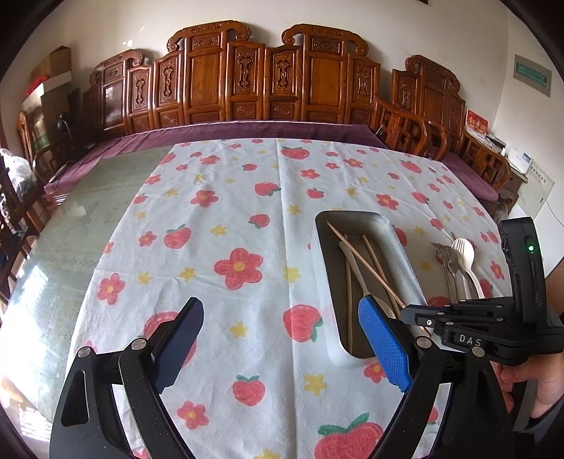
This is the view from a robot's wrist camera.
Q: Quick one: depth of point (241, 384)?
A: Around 7.7in
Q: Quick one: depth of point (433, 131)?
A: Around 30.8in
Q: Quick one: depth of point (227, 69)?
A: Around 37.0in
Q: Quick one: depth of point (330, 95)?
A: Around 41.4in
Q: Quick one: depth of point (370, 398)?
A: Around 7.2in
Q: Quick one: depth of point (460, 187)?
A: Around 21.7in
